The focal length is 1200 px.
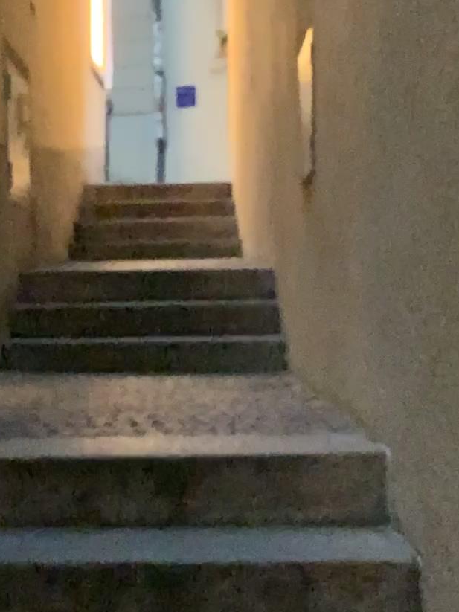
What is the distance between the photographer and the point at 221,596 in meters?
2.49

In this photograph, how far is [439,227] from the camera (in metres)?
2.25

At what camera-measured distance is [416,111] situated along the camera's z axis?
7.95 feet

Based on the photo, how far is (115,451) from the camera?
286 centimetres

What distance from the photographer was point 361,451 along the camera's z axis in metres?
2.84

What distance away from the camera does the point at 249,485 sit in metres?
2.79

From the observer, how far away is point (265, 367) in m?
4.96
